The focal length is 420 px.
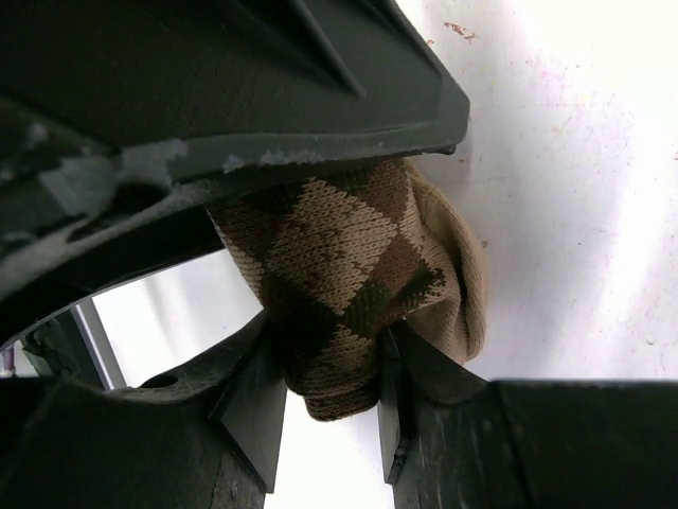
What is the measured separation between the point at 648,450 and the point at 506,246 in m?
0.105

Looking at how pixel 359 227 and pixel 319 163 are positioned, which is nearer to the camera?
pixel 319 163

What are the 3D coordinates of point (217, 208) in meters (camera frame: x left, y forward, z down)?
(0.031, 0.099, -0.010)

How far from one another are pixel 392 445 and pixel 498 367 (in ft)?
0.257

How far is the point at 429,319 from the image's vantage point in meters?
0.122

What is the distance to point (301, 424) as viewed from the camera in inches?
8.73

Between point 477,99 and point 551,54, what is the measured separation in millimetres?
20

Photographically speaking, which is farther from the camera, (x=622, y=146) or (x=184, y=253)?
(x=184, y=253)

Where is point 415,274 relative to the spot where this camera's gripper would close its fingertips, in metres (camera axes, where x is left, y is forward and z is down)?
(-0.023, -0.040, -0.013)

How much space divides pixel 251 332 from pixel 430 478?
6.0 cm

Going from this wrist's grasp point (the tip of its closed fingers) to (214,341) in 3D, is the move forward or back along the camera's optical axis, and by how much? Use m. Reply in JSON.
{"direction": "forward", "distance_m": 0.075}

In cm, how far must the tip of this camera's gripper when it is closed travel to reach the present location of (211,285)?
8.2

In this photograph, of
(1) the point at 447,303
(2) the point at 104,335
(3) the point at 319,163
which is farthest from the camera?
(2) the point at 104,335

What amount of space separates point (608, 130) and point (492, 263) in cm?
5.0

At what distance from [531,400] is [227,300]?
0.186 metres

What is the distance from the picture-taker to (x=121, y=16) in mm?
45

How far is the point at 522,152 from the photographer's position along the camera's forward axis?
0.381 ft

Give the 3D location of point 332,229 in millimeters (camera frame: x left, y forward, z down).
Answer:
(4, 95, -5)

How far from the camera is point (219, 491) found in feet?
0.241

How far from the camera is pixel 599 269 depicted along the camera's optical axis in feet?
0.396

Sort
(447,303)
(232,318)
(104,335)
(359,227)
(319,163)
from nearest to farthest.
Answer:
(319,163), (359,227), (447,303), (232,318), (104,335)

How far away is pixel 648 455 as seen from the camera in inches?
1.18

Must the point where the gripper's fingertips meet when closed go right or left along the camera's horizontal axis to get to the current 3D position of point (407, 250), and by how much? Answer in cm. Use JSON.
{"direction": "right", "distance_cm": 2.0}

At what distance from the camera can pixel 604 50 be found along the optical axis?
0.322ft

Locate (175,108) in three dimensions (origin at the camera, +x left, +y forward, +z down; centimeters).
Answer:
(2.0, 4.7, -1.6)

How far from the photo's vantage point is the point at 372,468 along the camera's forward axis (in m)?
0.211
